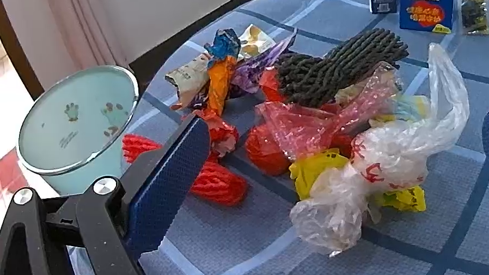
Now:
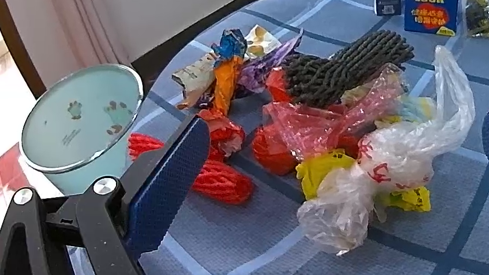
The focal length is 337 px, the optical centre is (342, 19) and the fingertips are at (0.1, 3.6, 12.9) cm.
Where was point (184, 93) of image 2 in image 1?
[178, 93]
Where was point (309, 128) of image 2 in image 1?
[301, 128]
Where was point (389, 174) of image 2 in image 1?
[382, 174]
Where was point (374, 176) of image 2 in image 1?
[367, 176]
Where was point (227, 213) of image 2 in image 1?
[222, 215]
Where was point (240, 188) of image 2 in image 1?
[234, 188]
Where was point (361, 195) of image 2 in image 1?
[354, 195]
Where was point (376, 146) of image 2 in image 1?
[368, 145]
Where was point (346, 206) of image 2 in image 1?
[339, 206]
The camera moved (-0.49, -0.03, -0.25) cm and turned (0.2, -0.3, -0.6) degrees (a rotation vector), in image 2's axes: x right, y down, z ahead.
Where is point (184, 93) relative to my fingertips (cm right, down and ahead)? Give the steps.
In image 1: (178, 93)
Lens distortion: too large to triangulate
Depth ≈ 28.1 cm
Right of the camera ≈ -14.5 cm
Down from the camera ≈ 6.8 cm
From the fingertips = (right, down, depth) - fingertips = (-14.5, 6.8, 28.1) - (0.1, 3.6, 12.9) = (-14.6, 3.2, 15.2) cm
Between the fingers? no
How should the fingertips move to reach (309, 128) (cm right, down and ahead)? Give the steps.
In image 1: (301, 128)
Lens distortion: small
Corrected for the turn = (301, 128) rotated by (-0.2, 0.3, 0.6) degrees = (302, 129)
Parallax in x = 302 - 309 = -7 px, too small to triangulate
Depth ≈ 23.7 cm
Right of the camera ≈ -2.4 cm
Down from the camera ≈ 8.0 cm
From the fingertips = (right, down, depth) - fingertips = (-2.4, 8.0, 23.7) - (0.1, 3.6, 12.9) = (-2.5, 4.4, 10.8) cm
Between the fingers? no
